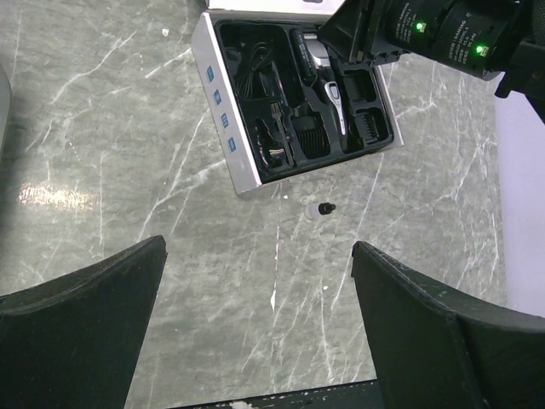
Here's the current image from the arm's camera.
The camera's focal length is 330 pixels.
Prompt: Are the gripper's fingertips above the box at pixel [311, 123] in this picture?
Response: No.

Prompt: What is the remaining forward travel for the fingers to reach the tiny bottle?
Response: Ignoring sideways offset, the tiny bottle is ahead of the fingertips along the gripper's axis by 22.1 centimeters.

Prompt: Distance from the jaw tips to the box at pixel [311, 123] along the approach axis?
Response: The forward distance from the fingertips along the gripper's axis to the box at pixel [311, 123] is 29.1 centimeters.

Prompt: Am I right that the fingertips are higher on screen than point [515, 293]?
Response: Yes.

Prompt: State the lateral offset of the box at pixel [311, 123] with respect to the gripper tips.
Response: Lining my fingers up with the box at pixel [311, 123] takes a sideways move of 5.6 centimeters to the right.

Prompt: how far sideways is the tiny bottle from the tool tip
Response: The arm's lateral step to align the jaws with the tiny bottle is 6.7 centimeters to the right.

